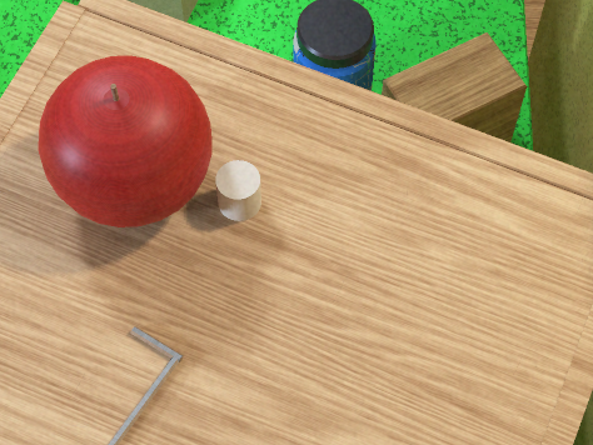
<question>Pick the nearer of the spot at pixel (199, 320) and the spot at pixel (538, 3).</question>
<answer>The spot at pixel (199, 320) is closer.</answer>
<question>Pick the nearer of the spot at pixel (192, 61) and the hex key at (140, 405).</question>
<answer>The hex key at (140, 405) is closer.</answer>
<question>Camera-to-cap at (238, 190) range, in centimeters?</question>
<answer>It's 60.1 centimetres away.</answer>
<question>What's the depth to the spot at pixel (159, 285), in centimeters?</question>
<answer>The camera is 60.3 centimetres from the spot at pixel (159, 285).</answer>
